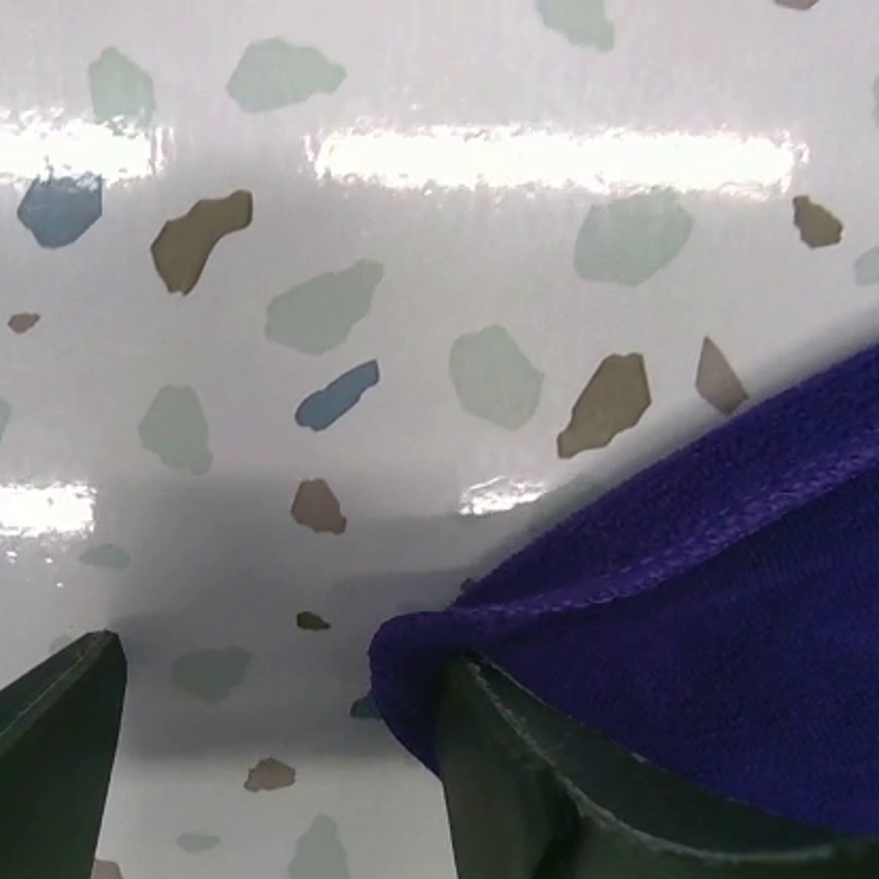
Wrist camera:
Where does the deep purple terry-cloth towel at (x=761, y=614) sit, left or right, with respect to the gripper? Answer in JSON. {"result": "right"}
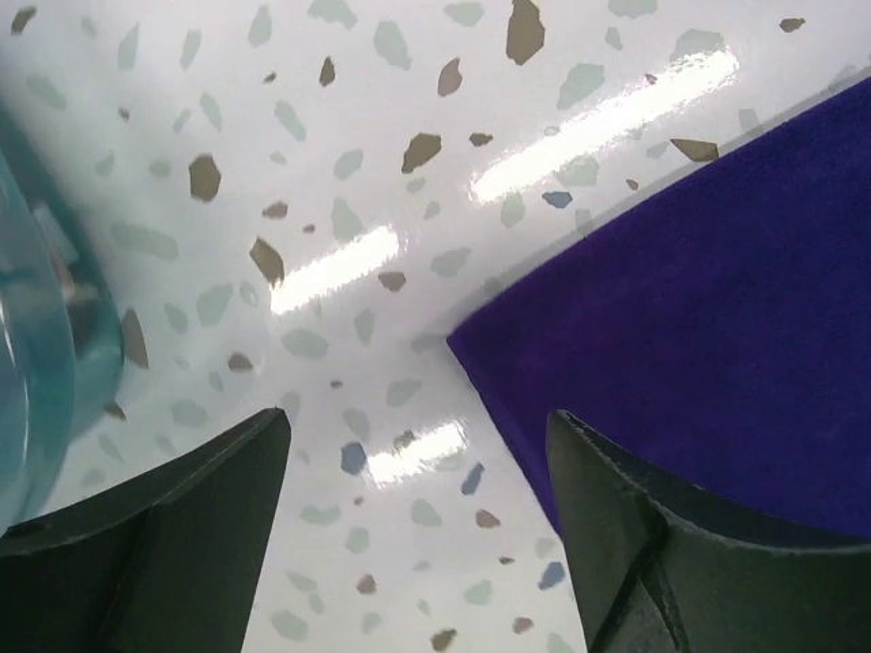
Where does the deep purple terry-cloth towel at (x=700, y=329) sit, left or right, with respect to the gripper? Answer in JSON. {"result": "right"}
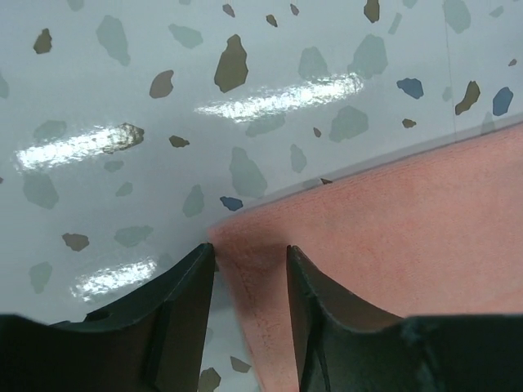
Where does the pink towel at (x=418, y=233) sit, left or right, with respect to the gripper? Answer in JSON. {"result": "right"}
